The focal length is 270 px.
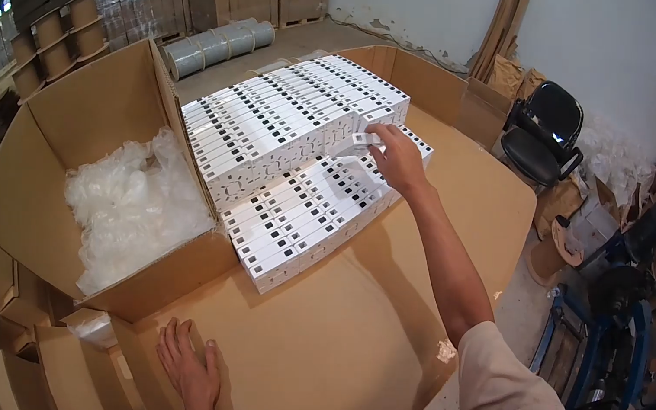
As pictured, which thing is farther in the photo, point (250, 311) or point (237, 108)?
point (237, 108)

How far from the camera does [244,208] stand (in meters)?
0.477

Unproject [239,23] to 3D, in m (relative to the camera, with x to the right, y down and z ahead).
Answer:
(-1.150, -2.378, 2.760)

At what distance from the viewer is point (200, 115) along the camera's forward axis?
490 millimetres

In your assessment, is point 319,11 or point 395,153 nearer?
point 395,153

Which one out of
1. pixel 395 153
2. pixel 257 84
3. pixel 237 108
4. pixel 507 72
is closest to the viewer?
pixel 395 153

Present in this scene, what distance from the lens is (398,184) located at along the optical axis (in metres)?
0.423

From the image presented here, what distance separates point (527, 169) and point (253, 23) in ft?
11.158

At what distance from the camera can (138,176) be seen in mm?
424

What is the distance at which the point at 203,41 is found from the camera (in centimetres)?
229.0

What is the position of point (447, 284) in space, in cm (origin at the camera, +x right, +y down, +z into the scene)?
(18.0, 12.0, 36.0)

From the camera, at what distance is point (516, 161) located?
1417 mm

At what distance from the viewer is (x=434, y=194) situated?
40.8 cm

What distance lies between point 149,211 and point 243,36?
293.8cm

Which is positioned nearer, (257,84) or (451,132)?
(257,84)

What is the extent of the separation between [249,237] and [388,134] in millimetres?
293

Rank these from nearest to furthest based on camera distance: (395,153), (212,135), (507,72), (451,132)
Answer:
(395,153) < (212,135) < (451,132) < (507,72)

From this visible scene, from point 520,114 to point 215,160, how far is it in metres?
2.062

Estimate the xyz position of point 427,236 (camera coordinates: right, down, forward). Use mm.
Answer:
(155, 50, 392)

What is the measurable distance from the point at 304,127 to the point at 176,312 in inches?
17.40

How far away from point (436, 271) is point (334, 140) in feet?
1.127

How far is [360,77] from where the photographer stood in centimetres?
64.6

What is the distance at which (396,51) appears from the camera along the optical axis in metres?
0.831
